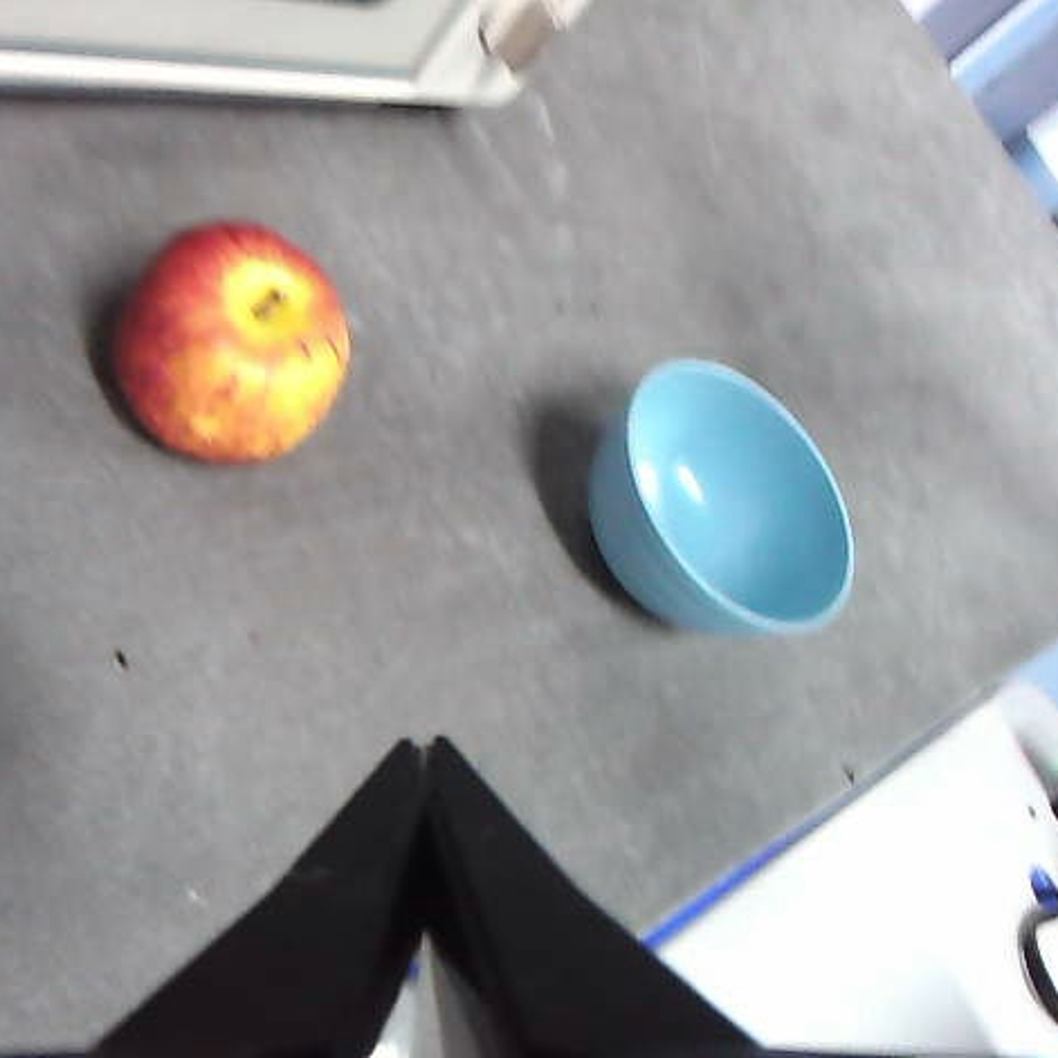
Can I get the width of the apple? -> 6.9 cm
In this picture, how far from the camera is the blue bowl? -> 47.8 cm
